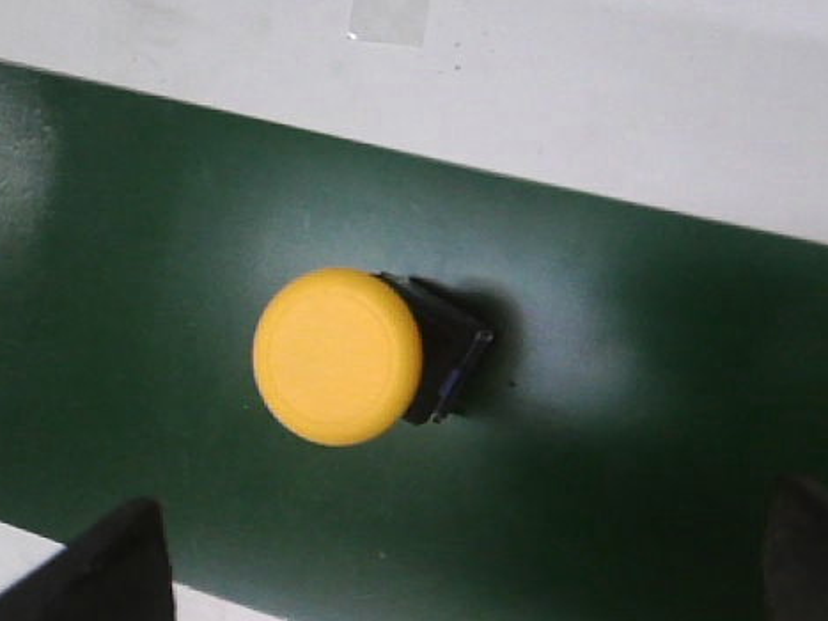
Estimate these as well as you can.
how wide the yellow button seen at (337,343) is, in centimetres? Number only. 3.7
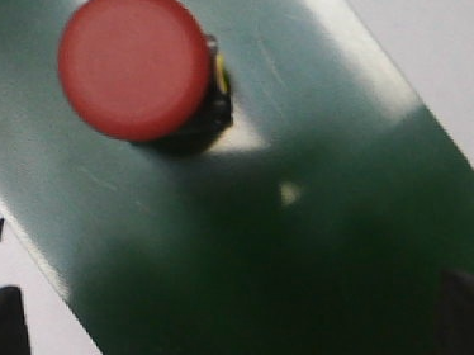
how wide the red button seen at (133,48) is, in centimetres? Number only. 3.0
